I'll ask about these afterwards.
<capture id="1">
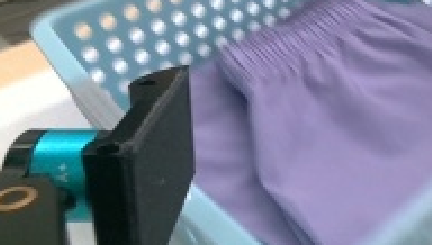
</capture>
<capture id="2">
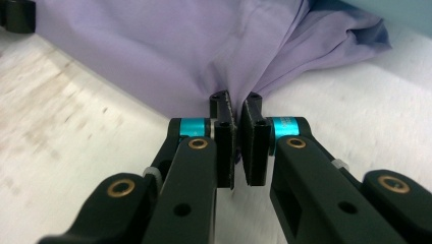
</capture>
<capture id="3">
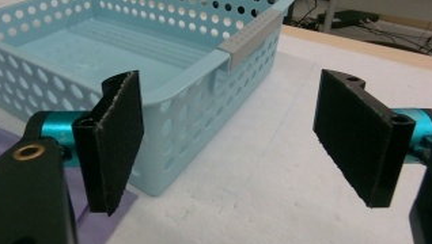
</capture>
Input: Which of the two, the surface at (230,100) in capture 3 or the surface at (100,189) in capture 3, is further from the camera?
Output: the surface at (230,100) in capture 3
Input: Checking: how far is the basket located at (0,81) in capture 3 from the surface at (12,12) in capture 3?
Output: 152 millimetres
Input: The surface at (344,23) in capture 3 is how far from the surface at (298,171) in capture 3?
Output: 2128 millimetres
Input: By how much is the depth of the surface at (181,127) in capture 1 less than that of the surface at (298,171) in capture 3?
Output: 109 millimetres
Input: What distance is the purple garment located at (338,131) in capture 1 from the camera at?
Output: 283 millimetres
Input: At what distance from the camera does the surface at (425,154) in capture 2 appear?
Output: 100 millimetres
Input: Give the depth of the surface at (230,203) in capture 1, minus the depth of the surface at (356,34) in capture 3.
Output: -1680 millimetres
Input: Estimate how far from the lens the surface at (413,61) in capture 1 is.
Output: 316 millimetres
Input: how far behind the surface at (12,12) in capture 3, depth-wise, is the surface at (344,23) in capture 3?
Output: 1720 millimetres
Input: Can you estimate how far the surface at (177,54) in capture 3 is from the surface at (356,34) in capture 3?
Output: 1948 millimetres
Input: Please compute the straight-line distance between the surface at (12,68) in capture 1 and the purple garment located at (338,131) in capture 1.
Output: 266 millimetres
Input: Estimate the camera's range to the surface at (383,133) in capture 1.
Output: 282 millimetres
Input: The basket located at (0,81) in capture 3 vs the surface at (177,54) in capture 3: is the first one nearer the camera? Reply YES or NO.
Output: YES
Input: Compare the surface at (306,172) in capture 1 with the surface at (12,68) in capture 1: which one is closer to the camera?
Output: the surface at (306,172) in capture 1
